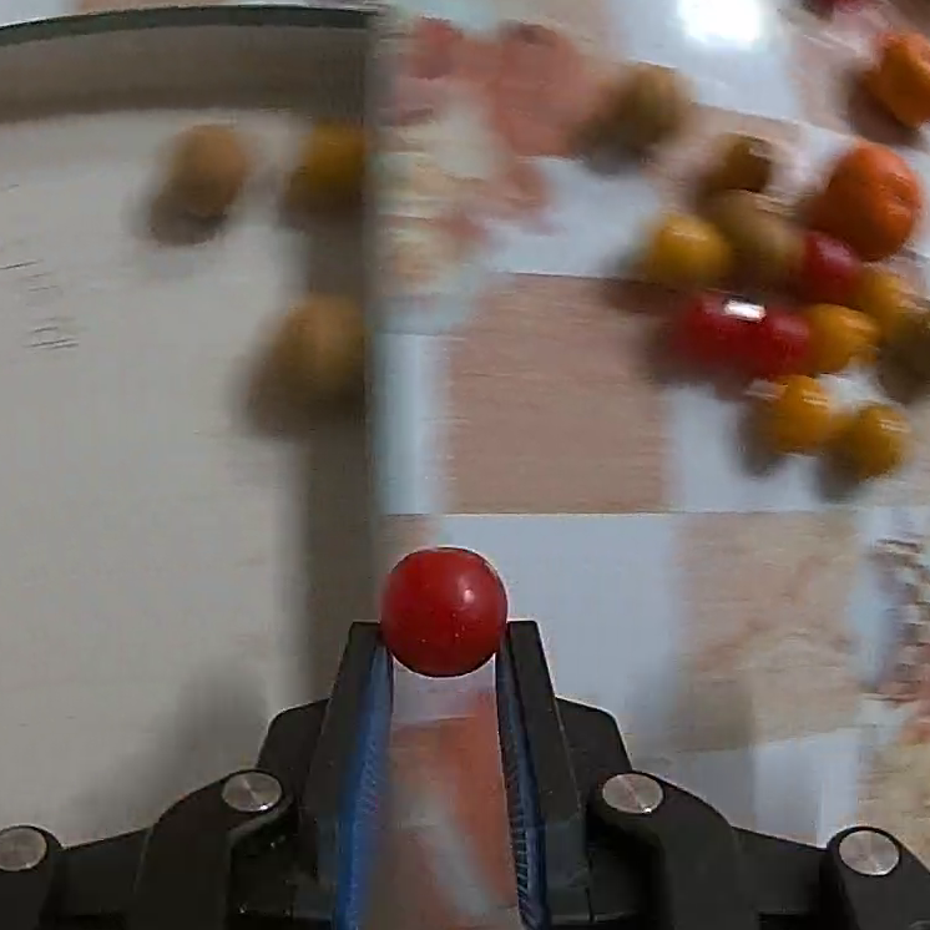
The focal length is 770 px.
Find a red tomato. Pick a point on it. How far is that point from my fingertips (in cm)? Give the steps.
Where the fingertips would meet: pixel (443, 646), depth ≈ 13.1 cm
Red tomato: pixel (440, 595), depth ≈ 11.1 cm
Ahead = object depth - fingertip depth = 11.1 - 13.1 = -2.0 cm
Right of the fingertips ≈ 0.0 cm
Down from the fingertips ≈ -1.3 cm
Distance = √(ahead² + right² + down²) = √((-2.0)² + 0.0² + (-1.3)²) = 2.4 cm
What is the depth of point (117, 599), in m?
0.17
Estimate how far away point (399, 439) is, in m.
0.19
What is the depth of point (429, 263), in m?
0.20
